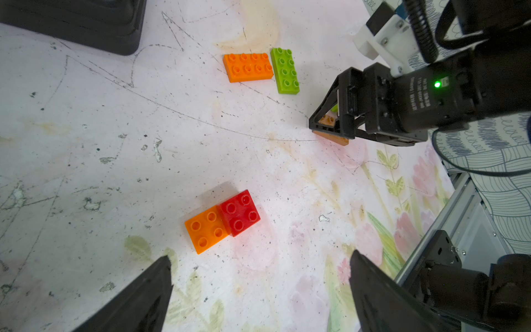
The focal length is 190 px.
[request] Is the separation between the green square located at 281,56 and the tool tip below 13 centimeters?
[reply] No.
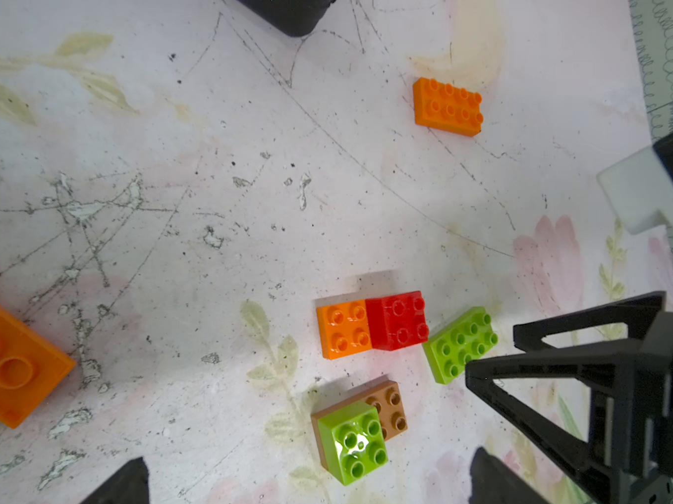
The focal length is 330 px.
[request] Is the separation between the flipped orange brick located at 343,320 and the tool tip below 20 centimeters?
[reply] Yes.
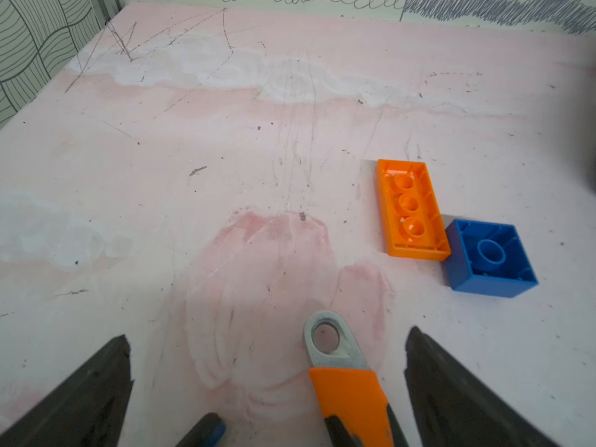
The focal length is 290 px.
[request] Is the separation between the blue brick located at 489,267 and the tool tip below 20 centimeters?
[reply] Yes.
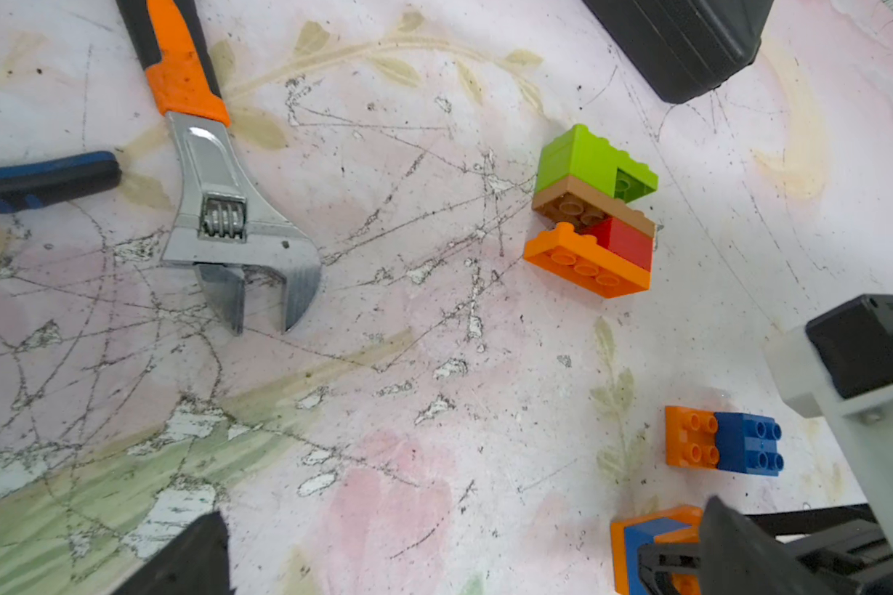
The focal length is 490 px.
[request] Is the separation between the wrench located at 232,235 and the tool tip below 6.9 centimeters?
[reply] No.
